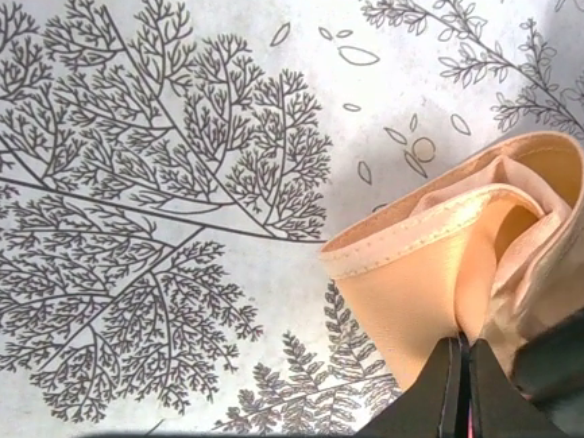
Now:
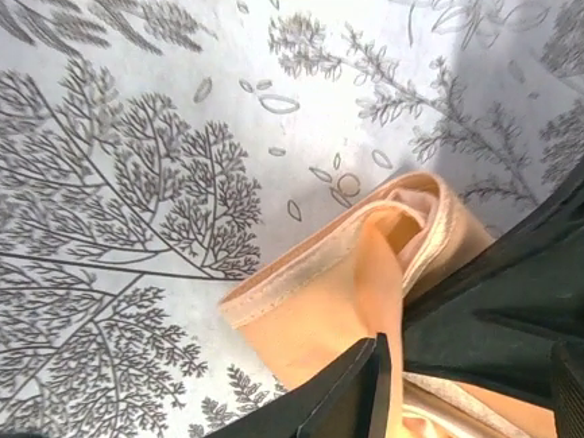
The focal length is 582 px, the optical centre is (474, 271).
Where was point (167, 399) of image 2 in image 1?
[220, 361]
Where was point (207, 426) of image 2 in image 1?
[257, 393]
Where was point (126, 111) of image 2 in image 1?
[199, 51]
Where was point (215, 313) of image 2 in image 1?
[275, 274]
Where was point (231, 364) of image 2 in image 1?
[287, 330]
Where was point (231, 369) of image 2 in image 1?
[286, 336]
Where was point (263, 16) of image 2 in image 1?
out of view
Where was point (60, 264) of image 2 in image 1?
[121, 209]
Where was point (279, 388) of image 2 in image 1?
[335, 360]
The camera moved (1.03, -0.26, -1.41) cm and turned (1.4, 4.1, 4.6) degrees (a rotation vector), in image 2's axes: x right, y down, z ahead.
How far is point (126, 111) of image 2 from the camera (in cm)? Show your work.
Match in image 1: (199, 51)
Lens distortion: small
Without the rotation = (199, 51) rotated by (-1.4, -4.1, -4.6) degrees = (132, 84)
Disparity in y = 84 - 111 = -27 px
Pixels from centre = 84 - 271 = -187 px
Depth = (focal length * move down - pixels from centre * move ahead) / disparity = (582 * (-0.26) - (-187) * (-1.41)) / (-27) = (-151.32 - 263.67) / (-27) = -414.99 / (-27) = 15.4 cm
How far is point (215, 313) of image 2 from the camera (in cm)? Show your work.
Match in image 1: (275, 274)
Lens distortion: small
Without the rotation = (275, 274) rotated by (-1.4, -4.1, -4.6) degrees = (229, 307)
Disparity in x = 229 - 215 = 14 px
Pixels from centre = 229 - 474 = -245 px
Depth = (focal length * move right - pixels from centre * move ahead) / disparity = (582 * 1.03 - (-245) * (-1.41)) / 14 = (599.46 - 345.45) / 14 = 254.01 / 14 = 18.1 cm
